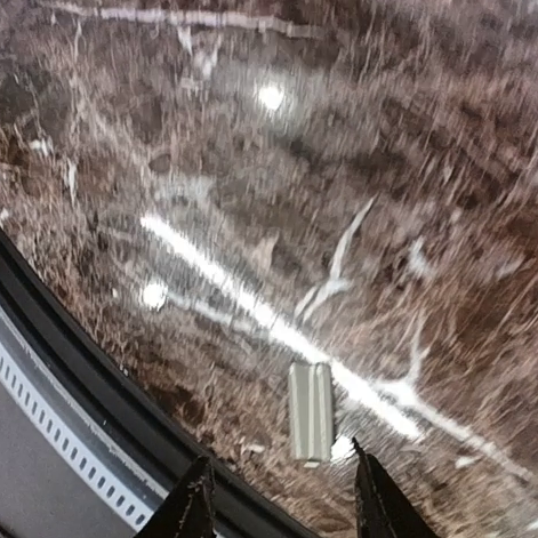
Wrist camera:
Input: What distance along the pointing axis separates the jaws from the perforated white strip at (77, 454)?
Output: around 0.116 meters
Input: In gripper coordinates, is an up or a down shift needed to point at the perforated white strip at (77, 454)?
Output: down
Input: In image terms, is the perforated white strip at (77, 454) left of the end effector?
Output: yes
